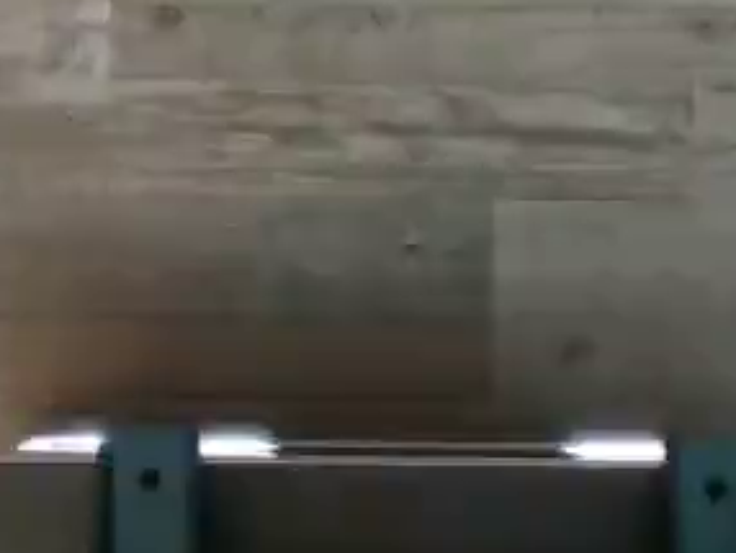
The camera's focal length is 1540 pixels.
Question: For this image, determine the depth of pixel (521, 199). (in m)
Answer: 0.996 metres.

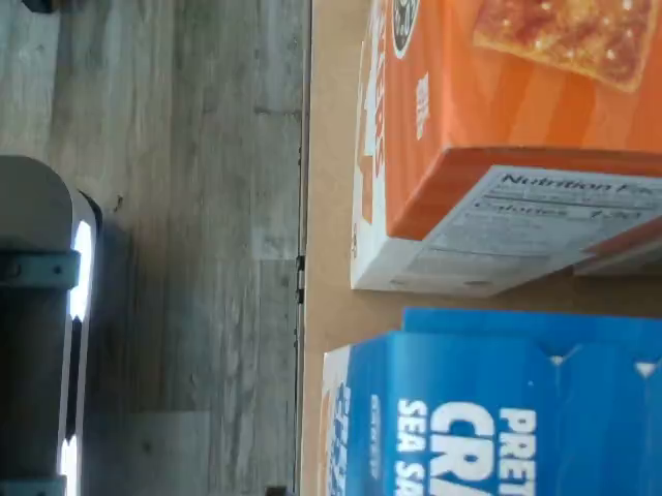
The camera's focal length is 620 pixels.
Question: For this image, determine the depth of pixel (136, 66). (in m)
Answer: 1.103 metres.

